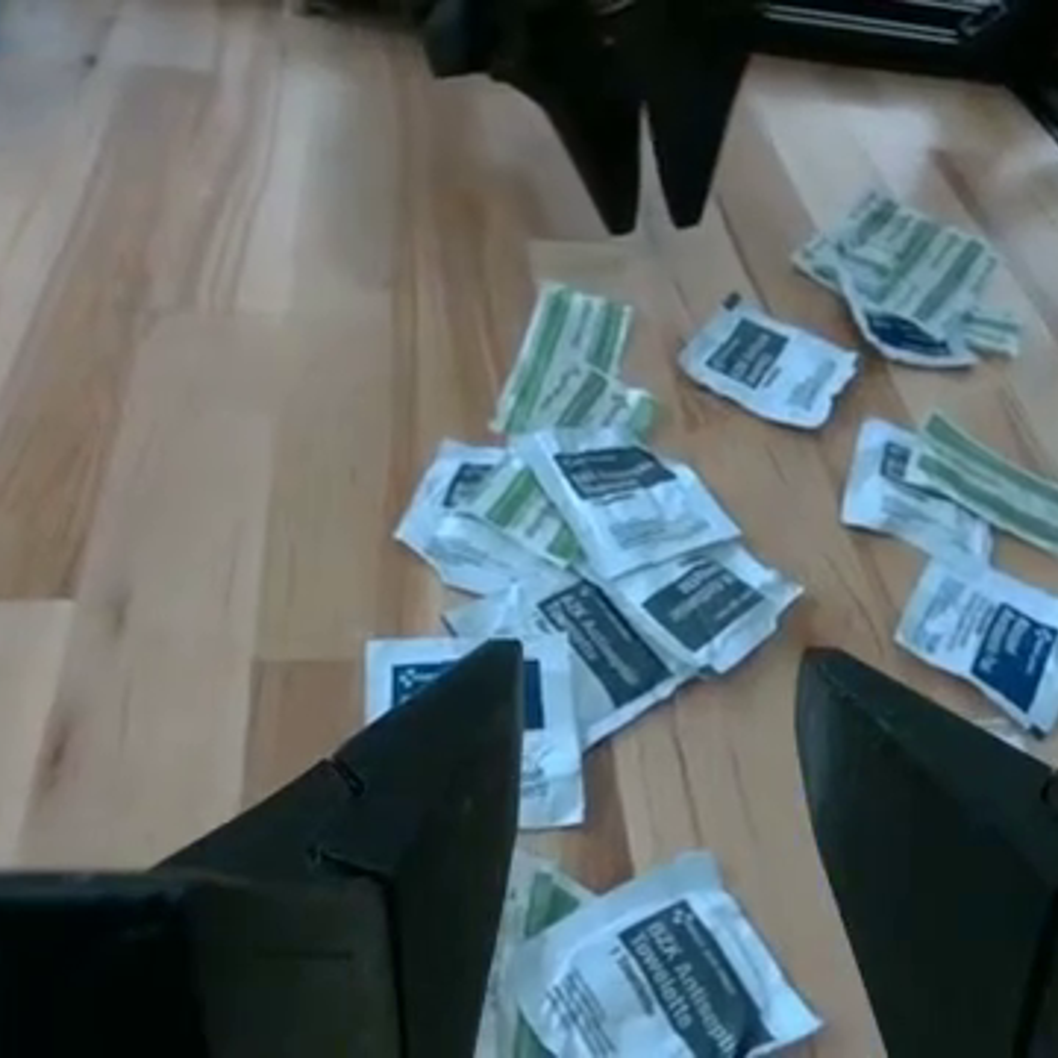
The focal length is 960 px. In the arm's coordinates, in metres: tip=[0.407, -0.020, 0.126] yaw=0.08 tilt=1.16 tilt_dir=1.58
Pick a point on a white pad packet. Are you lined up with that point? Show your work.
White pad packet: pixel (645, 980)
Spot straight below the gripper: (547, 1053)
Error right in the picture ≈ 0.019 m
Error up in the picture ≈ 0.014 m
Picture right, in the arm's axes = (cos(yaw), sin(yaw)) = (cos(0.08), sin(0.08)) = (0.997, 0.080)
Picture up, in the arm's axes = (-sin(yaw), cos(yaw)) = (-0.080, 0.997)
Move = error right × picture right + error up × picture up = 0.019 × (0.997, 0.080) + 0.014 × (-0.080, 0.997) = (0.018, 0.015) m
New position = tip + move = (0.407, -0.020) + (0.018, 0.015) = (0.425, -0.005) m
Length of the move = √(0.018² + 0.015²) = 0.023 m
Lined up (within 0.02 m)? 0.023 ≥ 0.02, so no
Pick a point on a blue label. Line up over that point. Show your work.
Blue label: pixel (1015, 645)
Spot straight below the gripper: (547, 1053)
Error right in the picture ≈ 0.135 m
Error up in the picture ≈ 0.116 m
Picture right, in the arm's axes = (cos(yaw), sin(yaw)) = (cos(0.08), sin(0.08)) = (0.997, 0.080)
Picture up, in the arm's axes = (-sin(yaw), cos(yaw)) = (-0.080, 0.997)
Move = error right × picture right + error up × picture up = 0.135 × (0.997, 0.080) + 0.116 × (-0.080, 0.997) = (0.125, 0.126) m
New position = tip + move = (0.407, -0.020) + (0.125, 0.126) = (0.532, 0.106) m
Length of the move = √(0.125² + 0.126²) = 0.177 m
Already lined up (within 0.02 m)? 0.177 ≥ 0.02, so no
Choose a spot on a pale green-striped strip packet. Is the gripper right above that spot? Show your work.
Pale green-striped strip packet: pixel (577, 321)
Spot straight below the gripper: (547, 1053)
Error right in the picture ≈ 0.000 m
Error up in the picture ≈ 0.237 m
Picture right, in the arm's axes = (cos(yaw), sin(yaw)) = (cos(0.08), sin(0.08)) = (0.997, 0.080)
Picture up, in the arm's axes = (-sin(yaw), cos(yaw)) = (-0.080, 0.997)
Move = error right × picture right + error up × picture up = 0.000 × (0.997, 0.080) + 0.237 × (-0.080, 0.997) = (-0.019, 0.236) m
New position = tip + move = (0.407, -0.020) + (-0.019, 0.236) = (0.388, 0.216) m
Length of the move = √((-0.019)² + 0.236²) = 0.237 m
Lined up (within 0.02 m)? 0.237 ≥ 0.02, so no
